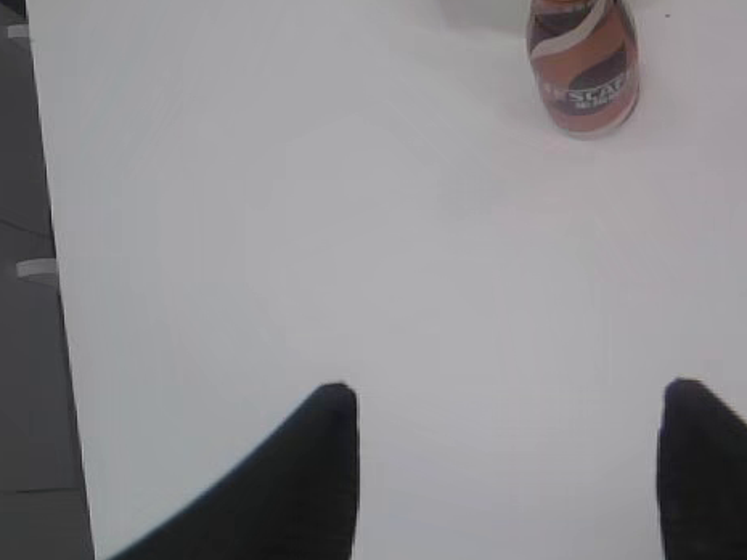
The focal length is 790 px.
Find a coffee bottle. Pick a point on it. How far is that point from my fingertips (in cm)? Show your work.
Where the fingertips would meet: at (508, 437), depth ≈ 12.0 cm
Coffee bottle: at (582, 40), depth ≈ 37.6 cm
Ahead = object depth − fingertip depth = 37.6 − 12.0 = 25.6 cm
Right of the fingertips ≈ 4.0 cm
Down from the fingertips ≈ -12.2 cm
Distance = √(ahead² + right² + down²) = √(25.6² + 4.0² + (-12.2)²) = 28.6 cm
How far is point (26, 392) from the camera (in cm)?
117.4
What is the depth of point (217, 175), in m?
0.520
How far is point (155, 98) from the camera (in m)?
0.547
